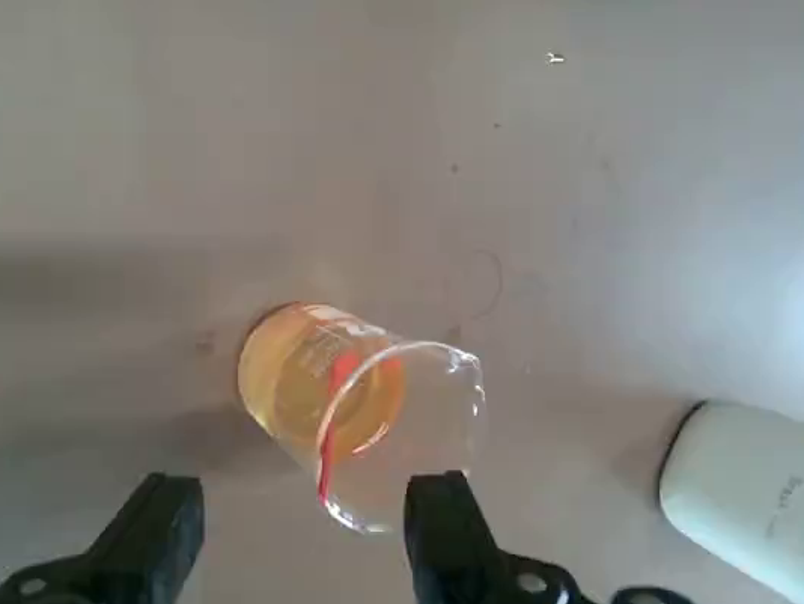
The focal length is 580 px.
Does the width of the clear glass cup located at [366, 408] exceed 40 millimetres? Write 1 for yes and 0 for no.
1
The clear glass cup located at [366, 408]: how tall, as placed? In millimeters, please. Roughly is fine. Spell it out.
ninety-five millimetres
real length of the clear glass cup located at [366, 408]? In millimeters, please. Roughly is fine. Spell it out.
one hundred ten millimetres
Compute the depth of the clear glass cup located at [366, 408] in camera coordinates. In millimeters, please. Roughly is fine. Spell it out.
two hundred eighty-four millimetres
